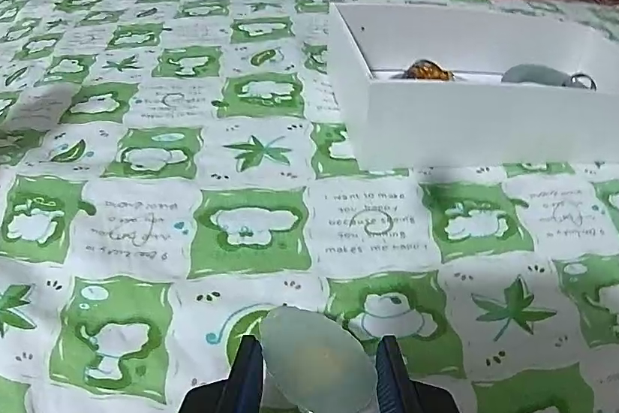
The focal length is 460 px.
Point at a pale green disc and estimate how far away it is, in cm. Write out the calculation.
Position in the image: (317, 375)
Edges: (267, 314), (363, 411)
Apparent span = √((363 − 267)² + (411 − 314)²) = 136 px
Real span ≈ 4.0 cm
Distance = focal length × real span / apparent span = 460 × 4.0 / 136 = 13.5 cm
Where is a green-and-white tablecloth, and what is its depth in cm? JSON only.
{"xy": [139, 249], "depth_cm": 16.7}
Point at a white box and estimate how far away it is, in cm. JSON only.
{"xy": [499, 99], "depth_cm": 18.5}
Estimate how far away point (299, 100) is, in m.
0.241
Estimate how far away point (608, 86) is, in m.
0.249
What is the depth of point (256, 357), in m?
0.109
